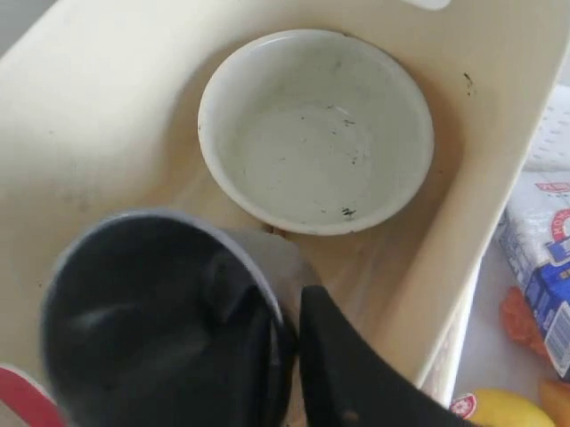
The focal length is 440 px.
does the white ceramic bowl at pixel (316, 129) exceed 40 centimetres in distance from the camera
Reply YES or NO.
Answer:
NO
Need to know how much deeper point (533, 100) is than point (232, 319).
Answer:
Roughly 5.0 centimetres farther from the camera.
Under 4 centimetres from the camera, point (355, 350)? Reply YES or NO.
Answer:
NO
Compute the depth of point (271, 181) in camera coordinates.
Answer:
Roughly 28.3 centimetres.
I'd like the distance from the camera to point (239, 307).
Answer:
10.2 centimetres, roughly.
